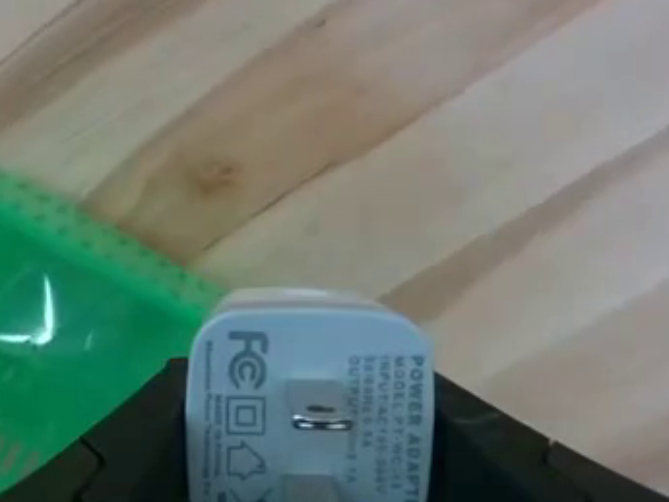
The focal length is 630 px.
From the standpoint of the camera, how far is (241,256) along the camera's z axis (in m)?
0.212

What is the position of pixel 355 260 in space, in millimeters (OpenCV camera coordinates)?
(6, 3, 217)

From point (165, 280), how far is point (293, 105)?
69 mm

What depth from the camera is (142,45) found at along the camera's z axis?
0.188 m

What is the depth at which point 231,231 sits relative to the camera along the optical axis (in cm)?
20.9

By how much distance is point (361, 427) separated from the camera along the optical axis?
8.3 centimetres

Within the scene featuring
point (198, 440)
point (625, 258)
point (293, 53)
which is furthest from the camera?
point (625, 258)

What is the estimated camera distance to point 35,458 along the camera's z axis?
0.214 m

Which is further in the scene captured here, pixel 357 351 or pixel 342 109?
pixel 342 109

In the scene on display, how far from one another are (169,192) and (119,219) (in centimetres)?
2.0

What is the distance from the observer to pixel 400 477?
0.084m

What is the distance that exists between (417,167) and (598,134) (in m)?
0.057

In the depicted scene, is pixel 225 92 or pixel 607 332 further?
pixel 607 332

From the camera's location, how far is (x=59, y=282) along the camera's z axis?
0.665 ft

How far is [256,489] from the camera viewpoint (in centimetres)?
8.2

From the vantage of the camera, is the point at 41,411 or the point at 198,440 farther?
the point at 41,411

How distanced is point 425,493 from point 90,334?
15.9 centimetres

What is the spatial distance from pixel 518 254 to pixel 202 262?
0.350 ft

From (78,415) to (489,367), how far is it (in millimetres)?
151

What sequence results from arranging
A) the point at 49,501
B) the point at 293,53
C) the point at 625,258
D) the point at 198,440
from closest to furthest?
1. the point at 49,501
2. the point at 198,440
3. the point at 293,53
4. the point at 625,258

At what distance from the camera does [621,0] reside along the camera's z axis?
0.662 ft

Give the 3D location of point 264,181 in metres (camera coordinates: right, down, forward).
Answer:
(-0.023, -0.023, 0.205)

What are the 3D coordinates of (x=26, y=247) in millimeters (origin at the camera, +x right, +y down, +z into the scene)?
(-103, -2, 198)
